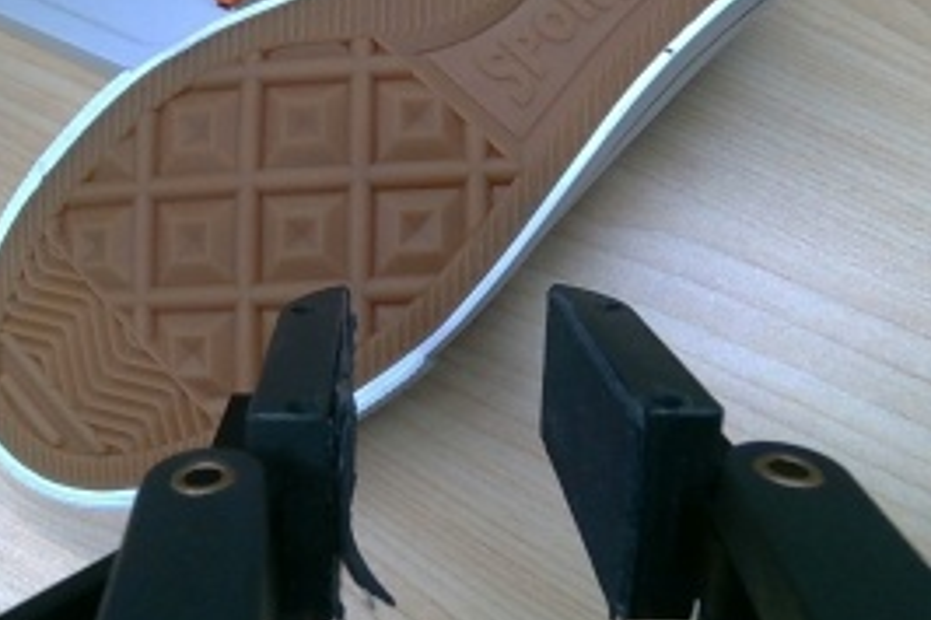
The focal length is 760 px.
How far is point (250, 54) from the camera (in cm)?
16.4
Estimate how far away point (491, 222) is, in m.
0.155
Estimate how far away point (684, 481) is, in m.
0.073
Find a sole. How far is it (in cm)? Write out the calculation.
Pixel: (369, 134)
Endpoints: (268, 1), (523, 256)
Apparent size = sqrt((523 - 268)**2 + (256 - 1)**2) = 361 px
Physical size ~ 7.7 cm
Distance from the camera = focal length * physical size / apparent size = 760 * 7.7 / 361 = 16.2 cm
